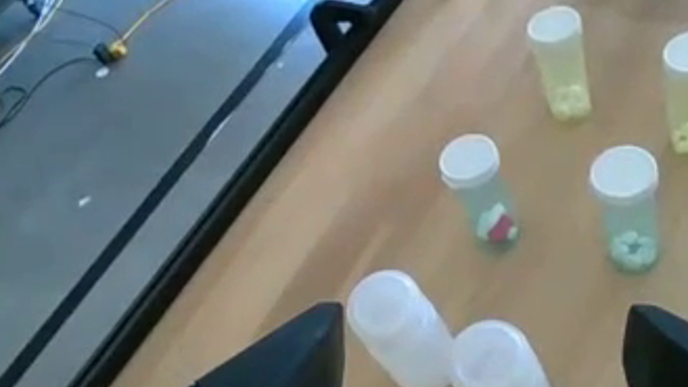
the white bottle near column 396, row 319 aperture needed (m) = 0.03
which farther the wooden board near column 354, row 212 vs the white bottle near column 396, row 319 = wooden board
